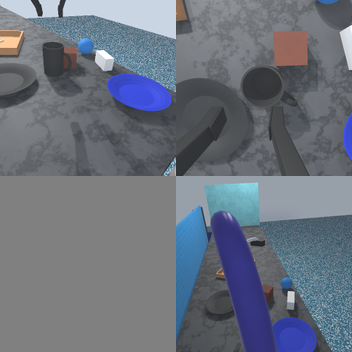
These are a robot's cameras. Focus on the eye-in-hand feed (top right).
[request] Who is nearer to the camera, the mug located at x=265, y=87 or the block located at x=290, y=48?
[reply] The closer one is the block.
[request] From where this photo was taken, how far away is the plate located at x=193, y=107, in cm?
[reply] Its depth is about 33.5 centimeters.
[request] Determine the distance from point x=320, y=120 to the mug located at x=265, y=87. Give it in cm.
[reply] They're about 14.5 centimeters apart.
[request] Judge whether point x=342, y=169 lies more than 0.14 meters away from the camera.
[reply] yep
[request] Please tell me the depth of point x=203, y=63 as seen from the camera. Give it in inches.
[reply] Approximately 12.7 inches.
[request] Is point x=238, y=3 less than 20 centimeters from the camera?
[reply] nope
